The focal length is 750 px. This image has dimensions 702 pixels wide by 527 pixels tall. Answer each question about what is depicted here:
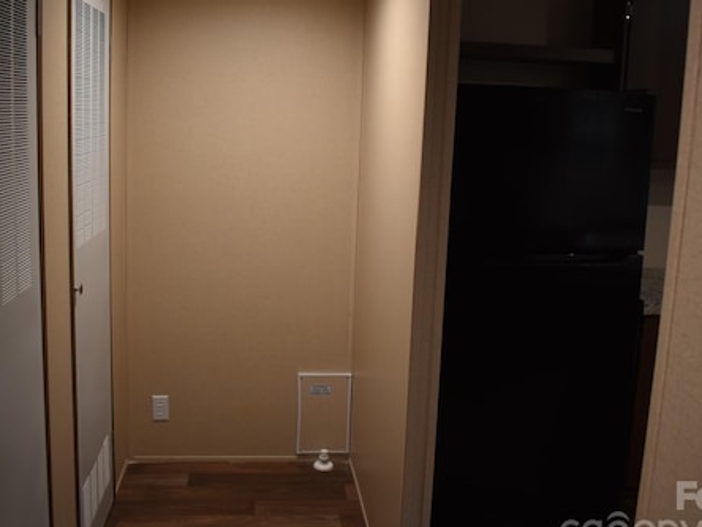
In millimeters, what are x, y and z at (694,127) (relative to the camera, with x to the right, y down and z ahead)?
(443, -176, 974)

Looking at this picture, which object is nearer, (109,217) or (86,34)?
(86,34)

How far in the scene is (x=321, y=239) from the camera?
11.6 ft

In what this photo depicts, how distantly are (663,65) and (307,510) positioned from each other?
2400 mm

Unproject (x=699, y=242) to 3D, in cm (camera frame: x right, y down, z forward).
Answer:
(45, -3, 98)

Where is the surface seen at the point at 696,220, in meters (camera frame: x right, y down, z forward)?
(0.45, -0.06, 0.98)

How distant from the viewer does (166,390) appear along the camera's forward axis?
11.8ft

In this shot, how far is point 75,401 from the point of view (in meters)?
2.47

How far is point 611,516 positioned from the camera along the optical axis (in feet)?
10.1

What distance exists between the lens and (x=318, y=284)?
3570mm

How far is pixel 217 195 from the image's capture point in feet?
11.3

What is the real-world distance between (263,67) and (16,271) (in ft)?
5.93

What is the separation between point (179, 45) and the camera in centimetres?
329

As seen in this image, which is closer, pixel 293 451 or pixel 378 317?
pixel 378 317

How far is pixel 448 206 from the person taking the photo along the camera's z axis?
7.44 ft

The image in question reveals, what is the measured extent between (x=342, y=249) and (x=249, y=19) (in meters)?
1.12

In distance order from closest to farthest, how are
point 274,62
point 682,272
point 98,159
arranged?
point 682,272 < point 98,159 < point 274,62

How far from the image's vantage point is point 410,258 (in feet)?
7.81

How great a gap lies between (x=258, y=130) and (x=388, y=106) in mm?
836

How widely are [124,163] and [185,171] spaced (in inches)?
10.8

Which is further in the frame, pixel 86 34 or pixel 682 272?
pixel 86 34

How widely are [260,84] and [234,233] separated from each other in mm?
689

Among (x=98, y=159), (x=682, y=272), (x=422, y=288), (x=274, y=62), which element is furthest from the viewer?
(x=274, y=62)
